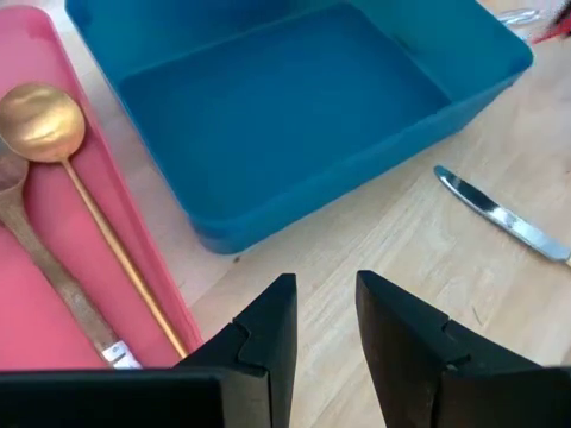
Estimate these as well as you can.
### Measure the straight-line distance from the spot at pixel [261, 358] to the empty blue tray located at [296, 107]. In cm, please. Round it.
26 centimeters

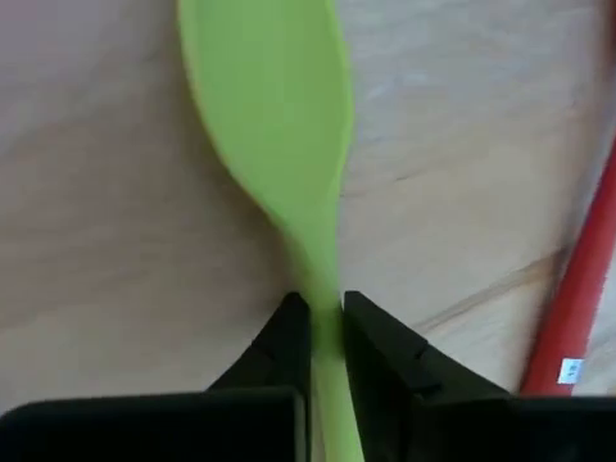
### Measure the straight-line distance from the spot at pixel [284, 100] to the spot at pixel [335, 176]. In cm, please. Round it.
2 centimeters

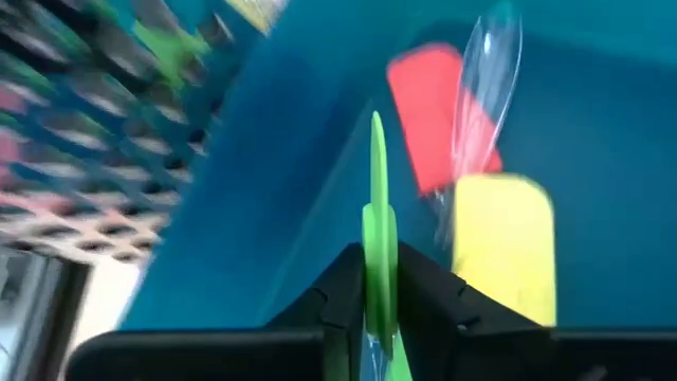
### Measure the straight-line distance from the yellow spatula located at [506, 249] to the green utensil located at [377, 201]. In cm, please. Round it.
5 centimeters

